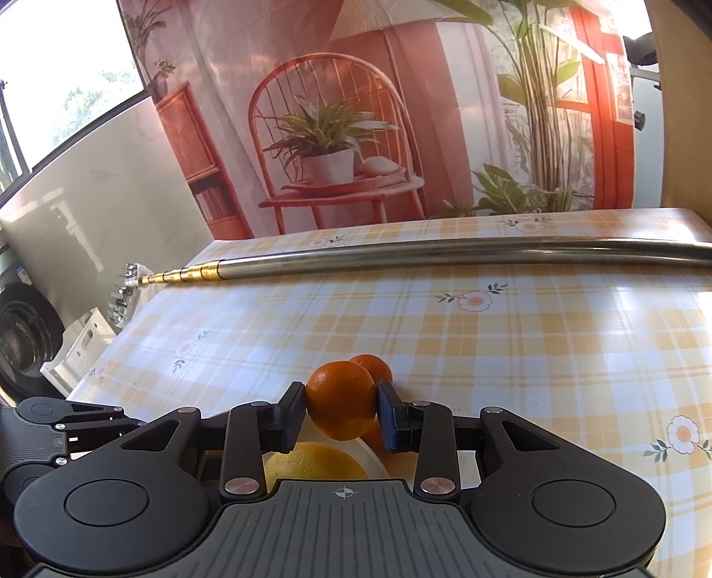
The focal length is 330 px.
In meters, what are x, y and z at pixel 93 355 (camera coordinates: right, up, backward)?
(-0.899, -0.160, -0.957)

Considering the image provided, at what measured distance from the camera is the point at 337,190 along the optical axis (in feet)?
2.63

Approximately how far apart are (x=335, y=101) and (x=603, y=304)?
26.17 inches

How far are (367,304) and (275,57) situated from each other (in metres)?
0.66

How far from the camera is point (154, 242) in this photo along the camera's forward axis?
1.22 meters

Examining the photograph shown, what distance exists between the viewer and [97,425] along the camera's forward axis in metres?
0.17

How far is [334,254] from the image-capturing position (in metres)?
0.39

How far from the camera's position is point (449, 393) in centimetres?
22.4

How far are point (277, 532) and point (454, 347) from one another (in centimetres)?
23.4

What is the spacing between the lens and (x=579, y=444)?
0.16 meters

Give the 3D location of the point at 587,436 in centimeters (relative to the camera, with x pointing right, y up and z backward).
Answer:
(15.5, -7.9, -15.7)

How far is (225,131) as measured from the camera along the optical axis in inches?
30.70

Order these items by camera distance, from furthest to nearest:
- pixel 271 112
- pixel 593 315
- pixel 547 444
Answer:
pixel 271 112
pixel 593 315
pixel 547 444

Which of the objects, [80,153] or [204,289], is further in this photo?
[80,153]

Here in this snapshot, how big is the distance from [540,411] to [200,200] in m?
1.08

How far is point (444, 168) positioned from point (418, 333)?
53.5cm

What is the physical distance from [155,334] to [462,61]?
2.365 feet

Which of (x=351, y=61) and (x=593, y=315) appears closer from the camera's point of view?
(x=593, y=315)

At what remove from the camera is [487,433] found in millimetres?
79

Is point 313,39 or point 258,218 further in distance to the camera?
point 258,218

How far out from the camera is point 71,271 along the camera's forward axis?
3.594 feet

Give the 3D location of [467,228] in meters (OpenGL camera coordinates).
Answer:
(0.162, 0.106, -0.400)

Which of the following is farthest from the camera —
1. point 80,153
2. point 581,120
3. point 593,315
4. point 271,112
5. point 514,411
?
point 80,153
